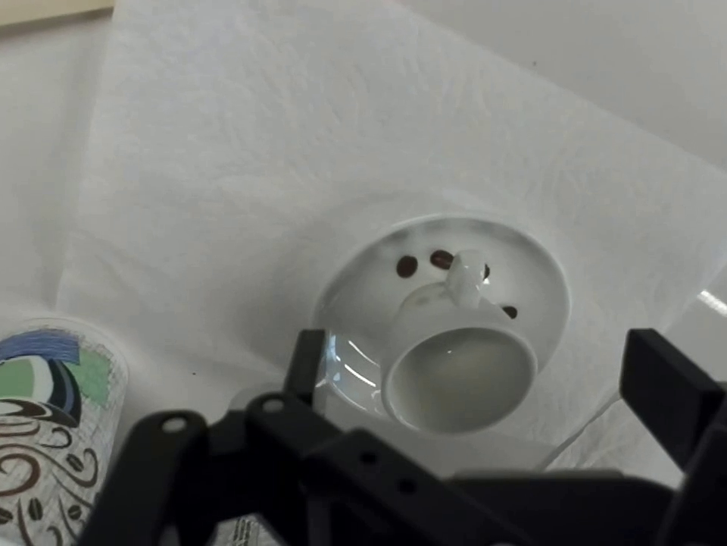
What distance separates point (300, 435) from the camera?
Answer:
Roughly 10 cm.
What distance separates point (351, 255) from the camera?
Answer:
Roughly 25 cm.
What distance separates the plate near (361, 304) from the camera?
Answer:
Roughly 26 cm.
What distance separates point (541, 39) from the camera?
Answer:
Roughly 21 cm.
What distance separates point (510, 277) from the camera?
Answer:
Roughly 26 cm.
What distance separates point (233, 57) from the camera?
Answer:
Roughly 20 cm.
